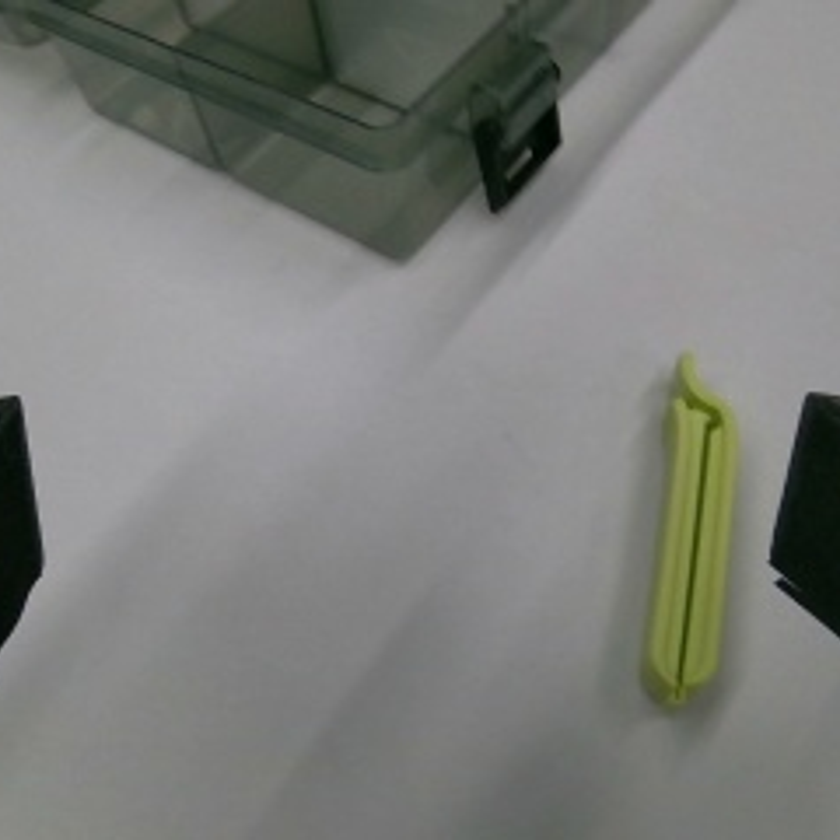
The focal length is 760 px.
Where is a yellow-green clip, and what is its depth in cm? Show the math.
Position in the image: (691, 533)
Endpoints: (663, 528), (729, 535)
Apparent size = √((729 - 663)² + (535 - 528)²) = 66 px
Real size ≈ 1.1 cm
Depth = focal length · real size / apparent size = 760 · 1.1 / 66 = 12.7 cm
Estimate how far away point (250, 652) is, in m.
0.141
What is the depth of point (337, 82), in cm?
22.2
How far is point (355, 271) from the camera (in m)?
0.186
